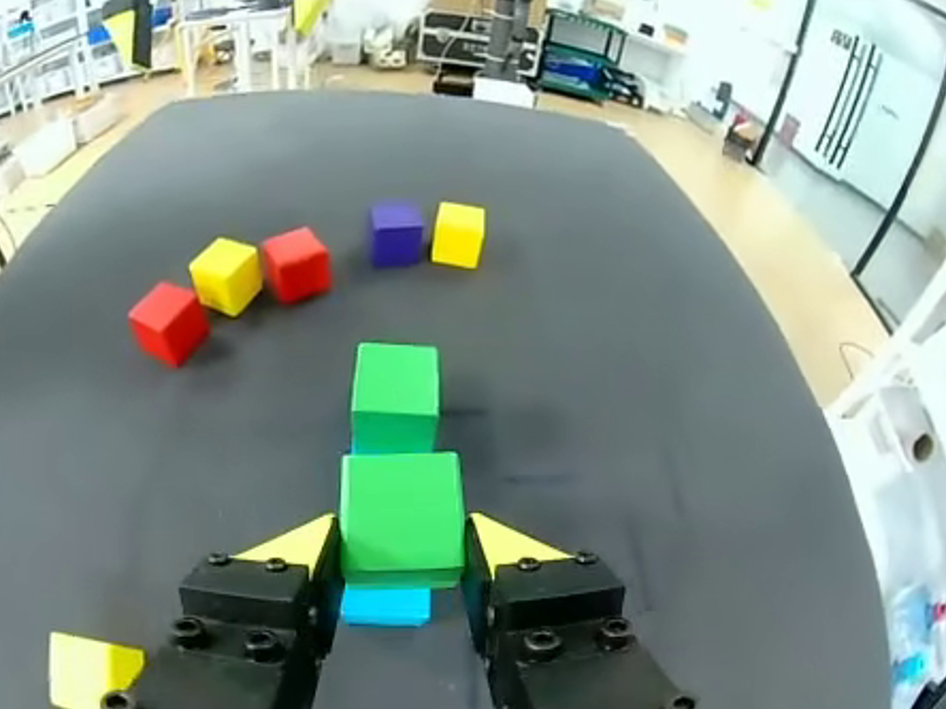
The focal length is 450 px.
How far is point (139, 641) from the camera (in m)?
0.131
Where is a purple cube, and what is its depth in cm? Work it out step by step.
Location: (397, 222)
Opposite edges: (398, 203), (398, 265)
Apparent span = 265 - 203 = 62 px
True span ~ 4.1 cm
Depth = focal length * true span / apparent span = 450 * 4.1 / 62 = 29.8 cm
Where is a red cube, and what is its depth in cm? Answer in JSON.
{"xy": [171, 324], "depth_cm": 20.5}
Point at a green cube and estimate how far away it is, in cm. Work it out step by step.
Location: (397, 373)
Opposite edges: (352, 398), (437, 398)
Apparent span = 437 - 352 = 85 px
True span ~ 2.9 cm
Depth = focal length * true span / apparent span = 450 * 2.9 / 85 = 15.4 cm
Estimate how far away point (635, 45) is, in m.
3.207
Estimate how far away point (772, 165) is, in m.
2.865
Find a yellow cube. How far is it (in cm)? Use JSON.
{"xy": [226, 275], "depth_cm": 22.9}
